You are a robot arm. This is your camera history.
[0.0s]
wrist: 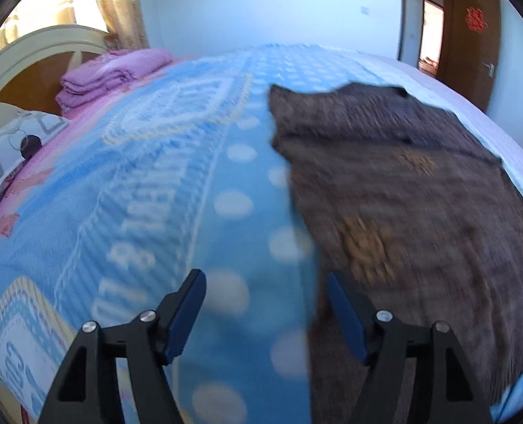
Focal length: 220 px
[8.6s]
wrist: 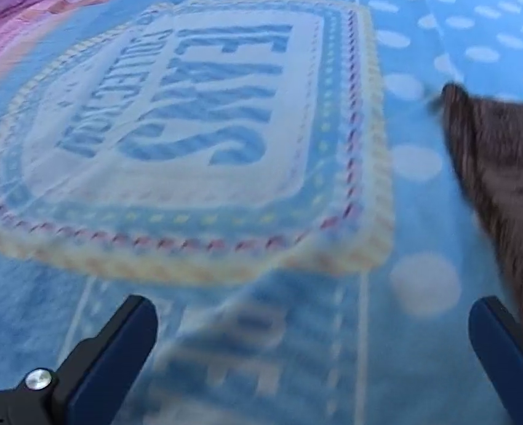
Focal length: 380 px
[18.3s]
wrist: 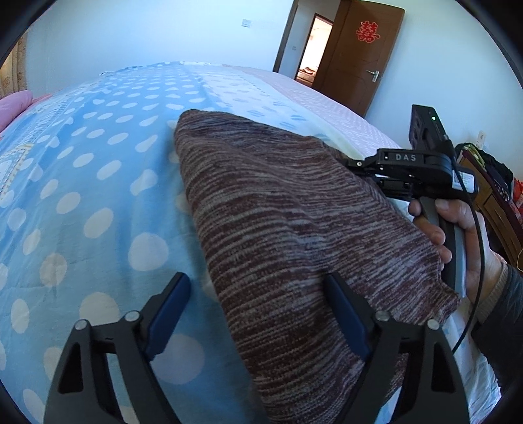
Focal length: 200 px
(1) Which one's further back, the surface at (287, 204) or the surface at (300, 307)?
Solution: surface at (287, 204)
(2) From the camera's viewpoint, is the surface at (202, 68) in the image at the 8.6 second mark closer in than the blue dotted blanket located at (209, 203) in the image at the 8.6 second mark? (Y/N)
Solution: N
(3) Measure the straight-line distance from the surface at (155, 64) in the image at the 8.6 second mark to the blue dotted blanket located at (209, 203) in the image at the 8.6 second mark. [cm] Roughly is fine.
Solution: 16
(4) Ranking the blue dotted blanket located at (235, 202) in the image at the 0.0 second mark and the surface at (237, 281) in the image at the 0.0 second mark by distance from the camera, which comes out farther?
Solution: blue dotted blanket located at (235, 202) in the image at the 0.0 second mark
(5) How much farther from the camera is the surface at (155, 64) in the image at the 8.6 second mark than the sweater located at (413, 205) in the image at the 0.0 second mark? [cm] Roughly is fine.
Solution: 12
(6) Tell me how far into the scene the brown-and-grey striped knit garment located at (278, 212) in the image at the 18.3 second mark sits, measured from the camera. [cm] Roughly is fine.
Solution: 11
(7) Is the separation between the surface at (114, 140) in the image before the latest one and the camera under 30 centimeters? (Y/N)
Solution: Y
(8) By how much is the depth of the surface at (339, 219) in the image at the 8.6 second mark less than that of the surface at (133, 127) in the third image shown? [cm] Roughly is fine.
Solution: 6
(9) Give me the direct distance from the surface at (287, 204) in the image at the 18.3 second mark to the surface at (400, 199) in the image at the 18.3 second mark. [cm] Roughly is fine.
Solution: 19
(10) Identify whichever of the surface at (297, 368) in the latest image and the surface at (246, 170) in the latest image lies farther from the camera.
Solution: surface at (246, 170) in the latest image
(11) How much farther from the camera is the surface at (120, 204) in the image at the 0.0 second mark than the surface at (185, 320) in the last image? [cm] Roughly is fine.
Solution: 8
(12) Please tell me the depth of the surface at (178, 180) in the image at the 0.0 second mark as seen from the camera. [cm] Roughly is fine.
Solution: 19
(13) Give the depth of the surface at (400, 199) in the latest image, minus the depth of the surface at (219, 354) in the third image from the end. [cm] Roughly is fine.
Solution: 11
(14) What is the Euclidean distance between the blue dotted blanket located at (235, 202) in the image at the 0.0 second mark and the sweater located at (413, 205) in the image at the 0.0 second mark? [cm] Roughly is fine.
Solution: 15
